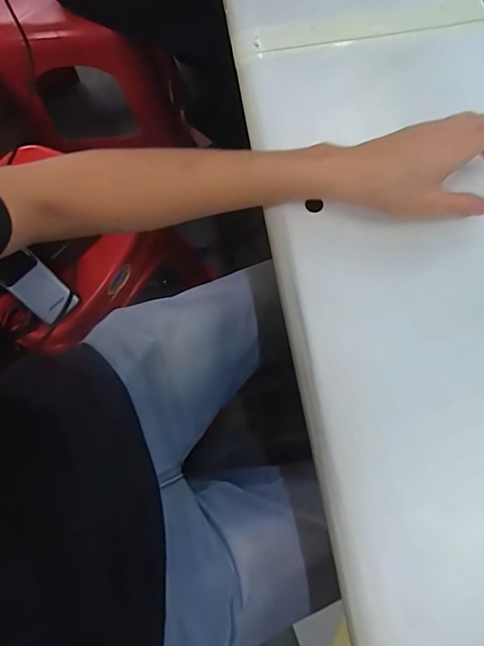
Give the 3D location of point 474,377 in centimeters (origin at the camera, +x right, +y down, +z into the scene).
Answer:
(18.5, 4.1, 34.8)

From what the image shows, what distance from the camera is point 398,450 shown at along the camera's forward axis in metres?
0.355

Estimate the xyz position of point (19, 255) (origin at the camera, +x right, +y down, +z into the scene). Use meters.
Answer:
(-0.291, -0.094, 0.601)

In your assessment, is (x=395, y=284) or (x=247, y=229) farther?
(x=247, y=229)

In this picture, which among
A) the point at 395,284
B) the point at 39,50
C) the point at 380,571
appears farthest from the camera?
the point at 39,50

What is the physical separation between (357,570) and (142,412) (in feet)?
0.862

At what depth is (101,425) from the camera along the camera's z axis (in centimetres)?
55.5

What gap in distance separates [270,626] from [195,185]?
427 millimetres

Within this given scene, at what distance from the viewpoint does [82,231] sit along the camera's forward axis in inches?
13.74

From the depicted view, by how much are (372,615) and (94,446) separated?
34.7 cm

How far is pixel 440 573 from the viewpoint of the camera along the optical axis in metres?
0.317

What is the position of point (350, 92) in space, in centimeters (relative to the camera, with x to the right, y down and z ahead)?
(11.4, -24.4, 42.5)

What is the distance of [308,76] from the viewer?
409 millimetres

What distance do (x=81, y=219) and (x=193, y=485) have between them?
33.7cm

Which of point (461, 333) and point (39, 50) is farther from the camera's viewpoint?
point (39, 50)

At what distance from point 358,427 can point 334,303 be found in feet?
0.329

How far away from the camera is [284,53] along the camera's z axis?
1.272 feet

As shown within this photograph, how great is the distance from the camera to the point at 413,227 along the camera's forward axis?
1.153 feet

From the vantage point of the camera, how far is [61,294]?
1.968 feet

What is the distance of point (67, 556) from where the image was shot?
520 millimetres

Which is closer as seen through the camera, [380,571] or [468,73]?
[380,571]

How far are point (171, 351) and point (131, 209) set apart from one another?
0.224 m

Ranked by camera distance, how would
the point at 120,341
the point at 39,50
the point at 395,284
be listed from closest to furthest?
1. the point at 395,284
2. the point at 120,341
3. the point at 39,50
